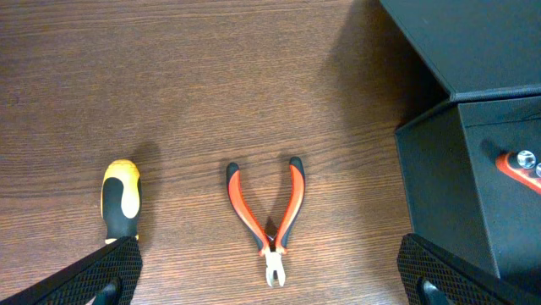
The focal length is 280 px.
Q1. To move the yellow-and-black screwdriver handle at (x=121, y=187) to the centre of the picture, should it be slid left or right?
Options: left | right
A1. right

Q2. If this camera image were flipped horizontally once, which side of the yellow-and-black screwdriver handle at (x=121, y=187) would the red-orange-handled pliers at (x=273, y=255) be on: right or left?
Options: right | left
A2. left

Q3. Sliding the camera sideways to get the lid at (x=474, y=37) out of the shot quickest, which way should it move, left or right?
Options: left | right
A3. left

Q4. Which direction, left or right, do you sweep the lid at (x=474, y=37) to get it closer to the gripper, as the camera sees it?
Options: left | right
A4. left

